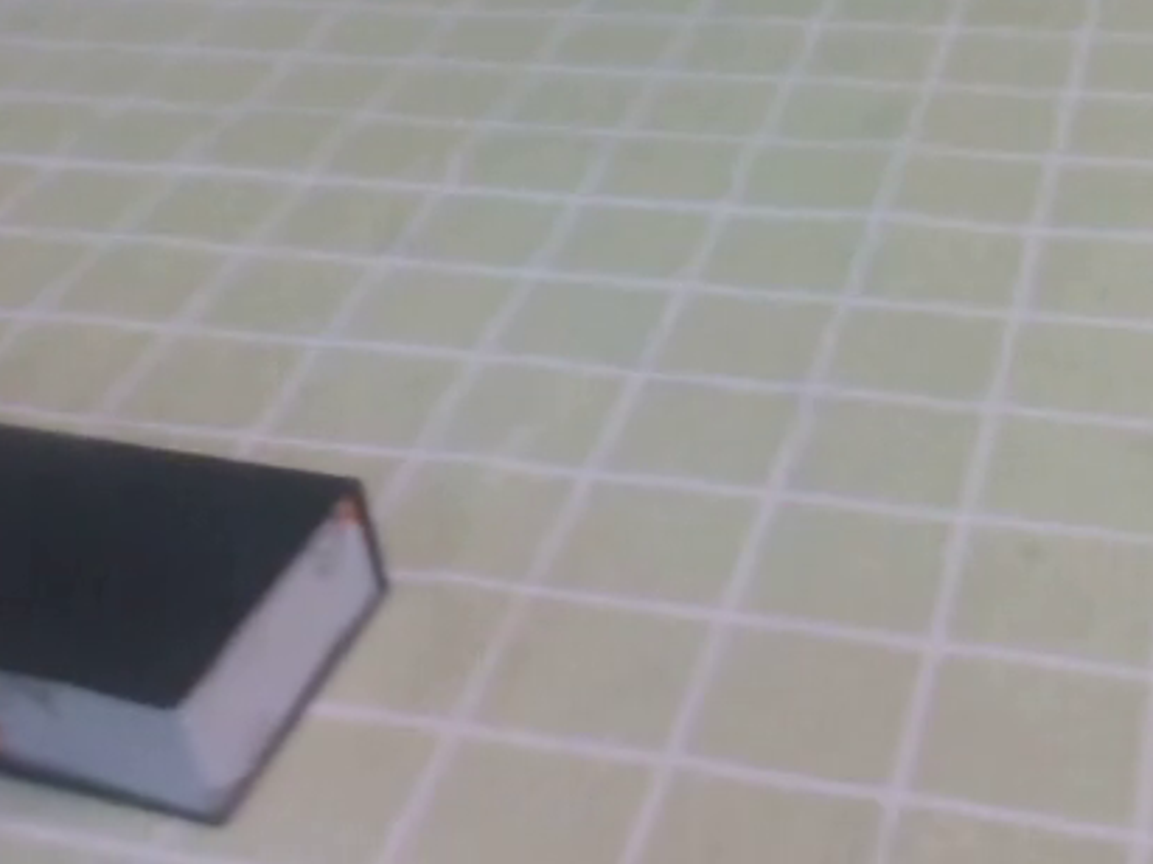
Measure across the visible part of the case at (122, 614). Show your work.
True size ≈ 7.8 cm
Edges: (95, 792), (149, 449)
Size in the image = √((149 − 95)² + (792 − 449)²) = 347 px
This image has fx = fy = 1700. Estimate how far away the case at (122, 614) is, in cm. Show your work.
Distance = focal length × true size / size in the image = 1700 × 7.8 / 347 = 38.2 cm
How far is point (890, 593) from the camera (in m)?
0.408
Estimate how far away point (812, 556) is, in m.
0.421
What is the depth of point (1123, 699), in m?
0.376
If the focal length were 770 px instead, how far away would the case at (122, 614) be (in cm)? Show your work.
Distance = focal length × true size / size in the image = 770 × 7.8 / 347 = 17.3 cm
